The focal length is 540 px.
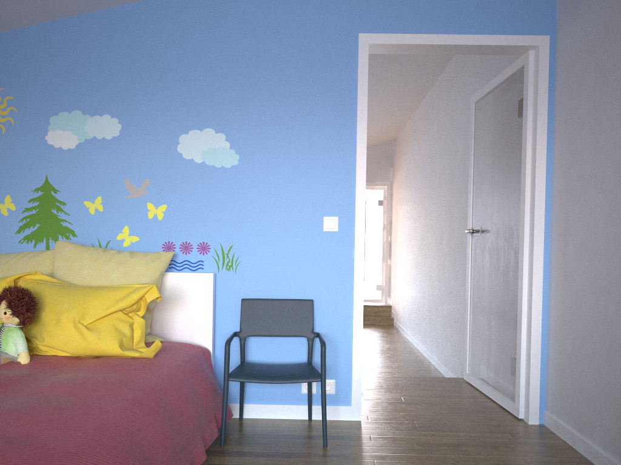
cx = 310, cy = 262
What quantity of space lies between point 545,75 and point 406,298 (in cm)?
502

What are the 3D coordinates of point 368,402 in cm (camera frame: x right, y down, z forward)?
(36, 87, 333)

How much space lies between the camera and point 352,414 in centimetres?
297

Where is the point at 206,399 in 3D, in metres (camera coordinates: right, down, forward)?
(-0.47, 0.63, 2.44)

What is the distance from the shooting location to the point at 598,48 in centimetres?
247

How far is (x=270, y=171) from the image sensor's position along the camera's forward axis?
2.96m

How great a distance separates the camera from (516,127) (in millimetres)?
3155

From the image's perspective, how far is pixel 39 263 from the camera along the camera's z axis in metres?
2.71

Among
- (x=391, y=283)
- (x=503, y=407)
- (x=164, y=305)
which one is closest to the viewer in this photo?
(x=164, y=305)

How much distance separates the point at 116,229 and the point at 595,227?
8.01ft

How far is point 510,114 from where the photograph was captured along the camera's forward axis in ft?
10.6

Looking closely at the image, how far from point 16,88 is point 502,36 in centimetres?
268

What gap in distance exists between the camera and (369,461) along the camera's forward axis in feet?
7.90

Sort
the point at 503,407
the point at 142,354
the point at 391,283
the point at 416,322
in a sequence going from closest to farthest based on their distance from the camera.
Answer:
the point at 142,354 < the point at 503,407 < the point at 416,322 < the point at 391,283

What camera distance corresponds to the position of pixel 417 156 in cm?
702

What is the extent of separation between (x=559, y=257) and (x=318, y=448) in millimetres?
1591

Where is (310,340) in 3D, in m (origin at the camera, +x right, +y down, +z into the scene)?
(0.00, 0.42, 2.88)

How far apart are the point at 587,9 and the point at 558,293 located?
1405 millimetres

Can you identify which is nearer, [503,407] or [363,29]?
[363,29]

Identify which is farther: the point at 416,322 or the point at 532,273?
the point at 416,322

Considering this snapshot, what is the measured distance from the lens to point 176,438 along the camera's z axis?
194 cm

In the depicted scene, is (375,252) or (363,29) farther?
(375,252)

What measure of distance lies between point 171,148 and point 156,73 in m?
0.42
